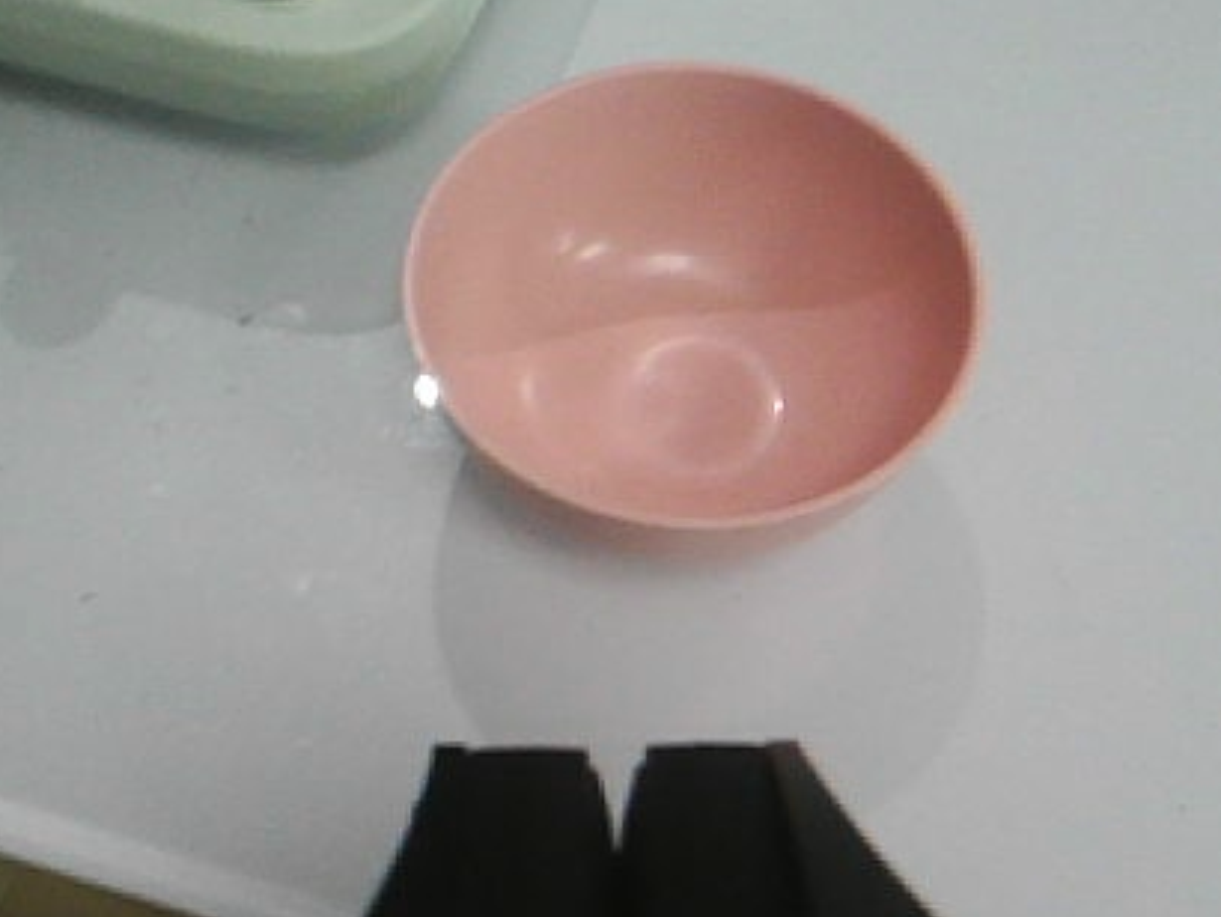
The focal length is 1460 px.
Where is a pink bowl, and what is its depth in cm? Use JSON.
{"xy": [695, 284], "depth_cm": 39.6}
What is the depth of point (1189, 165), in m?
0.44
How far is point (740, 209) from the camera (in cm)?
38.9
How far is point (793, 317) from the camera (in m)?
0.39
